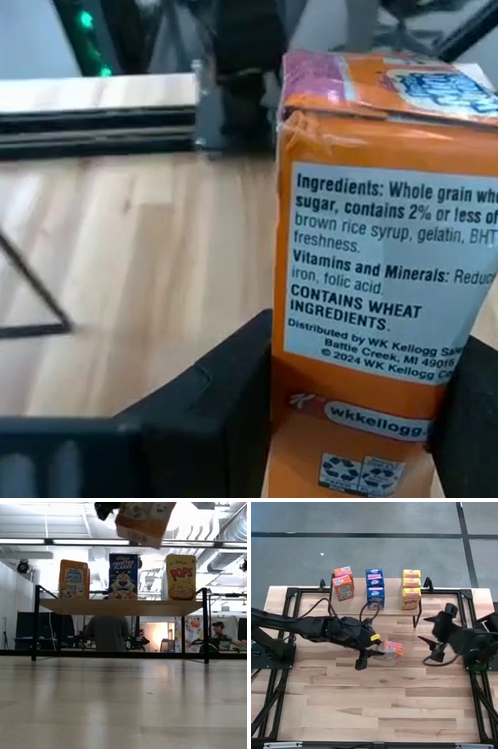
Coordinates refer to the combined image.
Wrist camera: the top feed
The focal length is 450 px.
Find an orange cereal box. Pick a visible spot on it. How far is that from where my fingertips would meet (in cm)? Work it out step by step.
Where the fingertips would meet: pixel (350, 331), depth ≈ 11.0 cm
Orange cereal box: pixel (396, 263), depth ≈ 6.7 cm
Forward = object depth - fingertip depth = 6.7 - 11.0 = -4.3 cm
Right of the fingertips ≈ 0.3 cm
Down from the fingertips ≈ -1.7 cm
Straight-line distance = √(forward² + right² + down²) = √((-4.3)² + 0.3² + (-1.7)²) = 4.6 cm
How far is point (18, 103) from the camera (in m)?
0.613
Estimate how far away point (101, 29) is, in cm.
153.3
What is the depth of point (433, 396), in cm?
7.8
